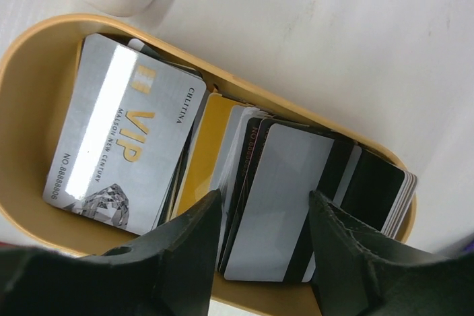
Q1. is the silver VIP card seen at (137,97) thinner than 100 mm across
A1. Yes

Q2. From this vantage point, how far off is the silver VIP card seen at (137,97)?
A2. 12.7 cm

